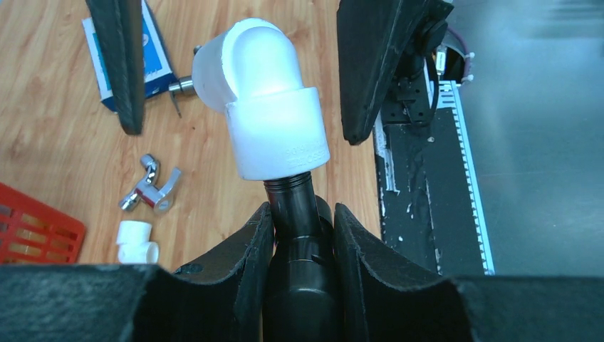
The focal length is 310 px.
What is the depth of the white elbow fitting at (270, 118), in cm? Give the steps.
True span ≈ 5.5 cm
Edges: (225, 32), (299, 172)
Apparent span = √((299 - 225)² + (172 - 32)²) = 158 px
Depth = focal length × true span / apparent span = 310 × 5.5 / 158 = 10.8 cm
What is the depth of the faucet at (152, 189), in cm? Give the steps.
True span ≈ 5.6 cm
Edges: (137, 182), (173, 199)
Apparent span = √((173 - 137)² + (199 - 182)²) = 40 px
Depth = focal length × true span / apparent span = 310 × 5.6 / 40 = 43.4 cm
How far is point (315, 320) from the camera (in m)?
0.09
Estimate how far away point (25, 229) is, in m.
0.32
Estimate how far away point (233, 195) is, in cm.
42.7
